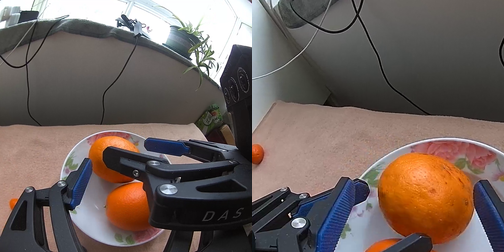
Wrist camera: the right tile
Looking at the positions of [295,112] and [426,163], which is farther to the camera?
[295,112]

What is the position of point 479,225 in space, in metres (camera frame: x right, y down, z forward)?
(0.080, 0.083, 0.142)

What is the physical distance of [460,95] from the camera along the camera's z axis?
37.2cm

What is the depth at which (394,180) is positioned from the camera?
13.2 cm

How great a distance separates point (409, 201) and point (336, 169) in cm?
15.9

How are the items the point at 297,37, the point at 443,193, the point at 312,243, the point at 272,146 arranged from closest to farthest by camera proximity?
the point at 312,243 < the point at 443,193 < the point at 272,146 < the point at 297,37

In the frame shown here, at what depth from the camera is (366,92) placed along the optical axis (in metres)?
0.52

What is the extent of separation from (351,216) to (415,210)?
89 millimetres

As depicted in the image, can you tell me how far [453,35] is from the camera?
27.4cm

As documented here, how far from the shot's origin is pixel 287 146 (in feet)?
1.14

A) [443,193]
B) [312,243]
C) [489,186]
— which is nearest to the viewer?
[312,243]

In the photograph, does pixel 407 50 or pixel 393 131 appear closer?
pixel 393 131

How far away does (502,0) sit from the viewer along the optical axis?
19.2cm

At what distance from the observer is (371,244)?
0.17m

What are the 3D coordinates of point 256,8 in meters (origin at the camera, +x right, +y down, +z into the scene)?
(-0.316, -0.284, 0.389)

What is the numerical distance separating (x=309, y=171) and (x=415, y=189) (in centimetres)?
20.5

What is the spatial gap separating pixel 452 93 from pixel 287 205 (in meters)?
0.34

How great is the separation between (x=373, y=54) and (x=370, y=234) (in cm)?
32.0

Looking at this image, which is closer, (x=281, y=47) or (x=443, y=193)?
(x=443, y=193)

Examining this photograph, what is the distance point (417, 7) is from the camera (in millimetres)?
264

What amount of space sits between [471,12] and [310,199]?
28.2 cm

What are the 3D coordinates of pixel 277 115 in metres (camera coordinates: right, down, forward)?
(-0.229, -0.023, 0.435)

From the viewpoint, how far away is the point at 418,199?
0.12 metres
